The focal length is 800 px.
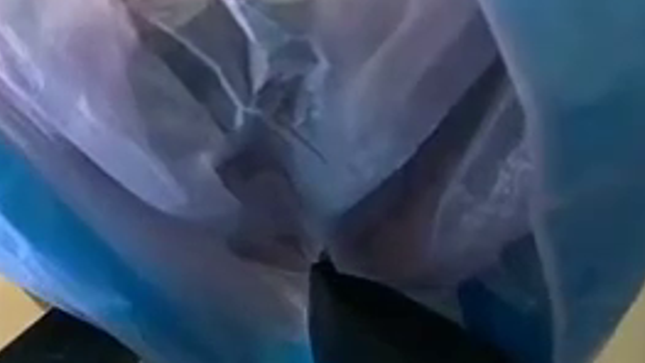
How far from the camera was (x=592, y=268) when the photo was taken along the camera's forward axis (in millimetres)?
94

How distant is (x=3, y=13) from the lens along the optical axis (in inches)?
3.03

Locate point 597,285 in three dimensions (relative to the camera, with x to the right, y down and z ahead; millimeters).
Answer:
(29, 11, 95)

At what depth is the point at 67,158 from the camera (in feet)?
0.271

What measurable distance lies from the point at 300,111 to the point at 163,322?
1.16 inches

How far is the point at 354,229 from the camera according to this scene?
0.335 feet

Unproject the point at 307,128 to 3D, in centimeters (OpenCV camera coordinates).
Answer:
(-0.2, -0.6, 9.3)

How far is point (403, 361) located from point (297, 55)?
0.035m

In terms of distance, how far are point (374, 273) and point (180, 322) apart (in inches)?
1.01

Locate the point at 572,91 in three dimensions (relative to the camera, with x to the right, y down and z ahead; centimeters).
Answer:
(2.3, -0.8, 8.0)

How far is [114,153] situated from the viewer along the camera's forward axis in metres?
0.083

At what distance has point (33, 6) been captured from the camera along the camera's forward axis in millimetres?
78

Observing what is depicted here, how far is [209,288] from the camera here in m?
0.095

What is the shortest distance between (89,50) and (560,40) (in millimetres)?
45

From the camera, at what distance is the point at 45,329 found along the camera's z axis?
7.9cm

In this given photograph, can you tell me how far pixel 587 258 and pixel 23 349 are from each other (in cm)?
6.0

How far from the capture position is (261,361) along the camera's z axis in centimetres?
10.2
